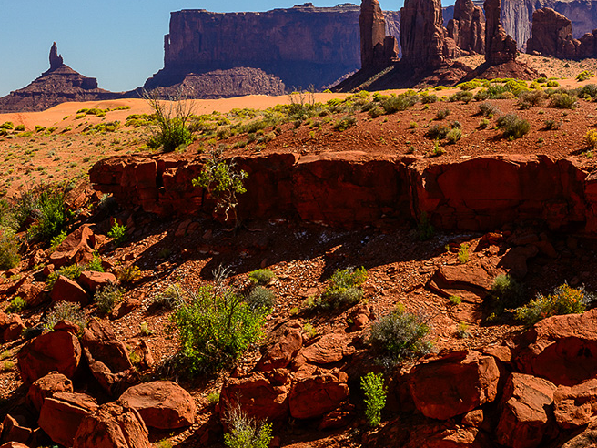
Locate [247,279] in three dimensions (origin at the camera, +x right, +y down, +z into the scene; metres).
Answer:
(-1.30, 1.43, 16.56)

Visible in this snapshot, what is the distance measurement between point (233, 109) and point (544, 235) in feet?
127

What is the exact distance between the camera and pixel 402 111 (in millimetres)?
22077

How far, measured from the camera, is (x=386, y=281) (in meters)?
14.7

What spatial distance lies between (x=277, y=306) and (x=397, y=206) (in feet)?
14.0

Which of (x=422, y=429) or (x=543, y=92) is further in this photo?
(x=543, y=92)

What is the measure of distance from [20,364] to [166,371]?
3.13m

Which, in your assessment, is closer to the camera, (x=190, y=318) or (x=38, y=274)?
(x=190, y=318)

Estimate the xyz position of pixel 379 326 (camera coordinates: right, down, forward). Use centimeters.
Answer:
(160, 200, 1230)

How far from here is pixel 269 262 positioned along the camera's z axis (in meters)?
17.0

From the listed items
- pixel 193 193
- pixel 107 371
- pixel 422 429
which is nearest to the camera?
pixel 422 429

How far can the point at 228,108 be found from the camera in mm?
53997

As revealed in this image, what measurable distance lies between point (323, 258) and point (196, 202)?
209 inches

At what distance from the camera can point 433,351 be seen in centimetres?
1198

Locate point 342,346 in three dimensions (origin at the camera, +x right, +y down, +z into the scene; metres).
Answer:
(0.90, 2.46, 12.69)

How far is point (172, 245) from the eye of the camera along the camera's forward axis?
18.9 meters

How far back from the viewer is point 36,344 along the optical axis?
13.8m

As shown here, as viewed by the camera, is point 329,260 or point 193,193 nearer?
point 329,260

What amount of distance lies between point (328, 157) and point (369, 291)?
4.94 metres

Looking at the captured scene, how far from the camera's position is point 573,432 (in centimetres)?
906

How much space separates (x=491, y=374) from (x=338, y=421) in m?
2.88

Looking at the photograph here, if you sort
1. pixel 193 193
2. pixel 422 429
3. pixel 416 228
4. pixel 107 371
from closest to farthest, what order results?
1. pixel 422 429
2. pixel 107 371
3. pixel 416 228
4. pixel 193 193

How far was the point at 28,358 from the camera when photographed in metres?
13.7
